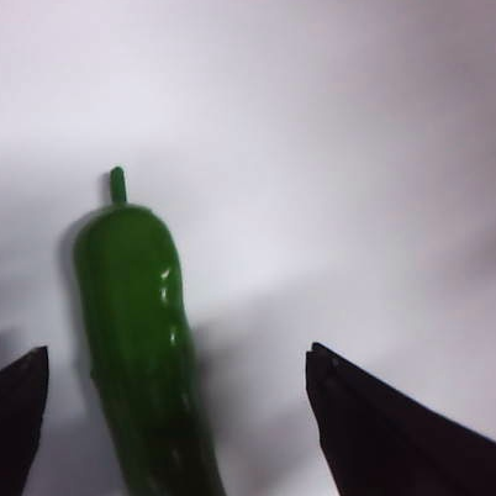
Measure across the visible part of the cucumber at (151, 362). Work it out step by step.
Actual size ≈ 3.2 cm
Edge pixels: (91, 377), (193, 353)
Size in pixels = √((193 - 91)² + (377 - 353)²) = 105 px
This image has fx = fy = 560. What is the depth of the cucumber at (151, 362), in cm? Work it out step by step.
Depth = focal length × actual size / size in pixels = 560 × 3.2 / 105 = 17.1 cm
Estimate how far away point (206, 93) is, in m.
0.226
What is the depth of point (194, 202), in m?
0.209
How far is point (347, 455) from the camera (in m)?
0.089
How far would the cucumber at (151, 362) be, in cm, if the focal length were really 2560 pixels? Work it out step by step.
Depth = focal length × actual size / size in pixels = 2560 × 3.2 / 105 = 78.0 cm
